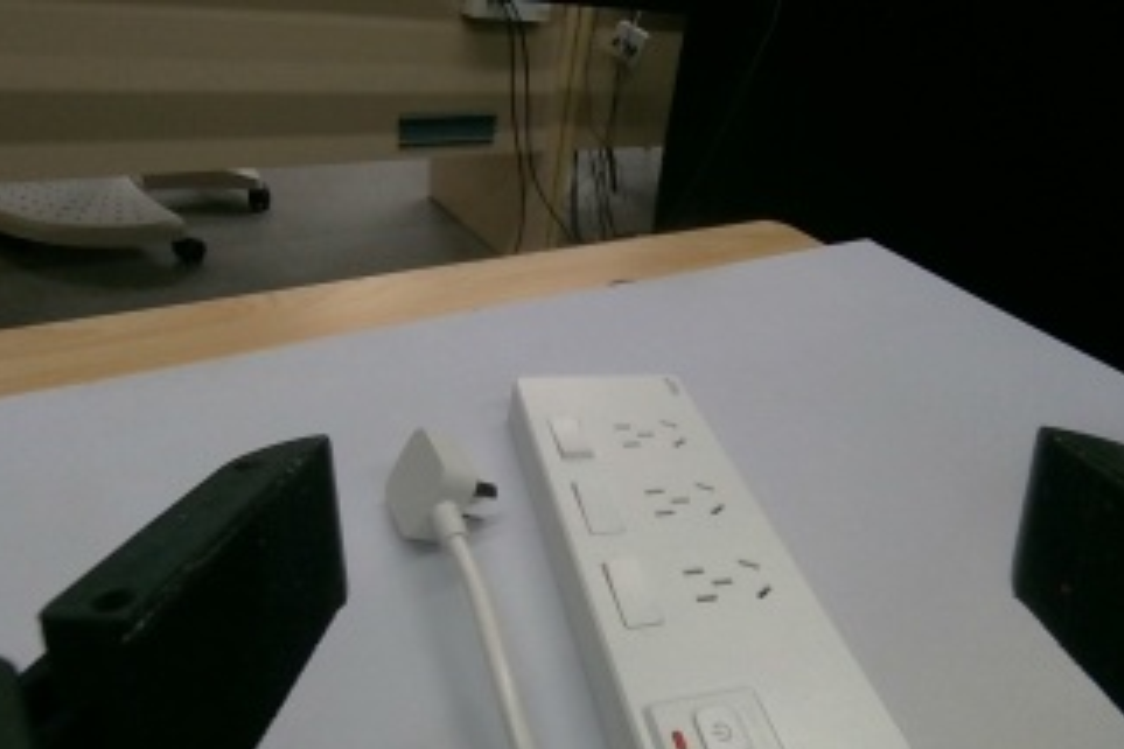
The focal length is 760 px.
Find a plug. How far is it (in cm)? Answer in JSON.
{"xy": [435, 477], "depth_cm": 28.7}
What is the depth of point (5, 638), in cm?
24.1
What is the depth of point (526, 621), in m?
0.281
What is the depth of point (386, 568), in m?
0.290
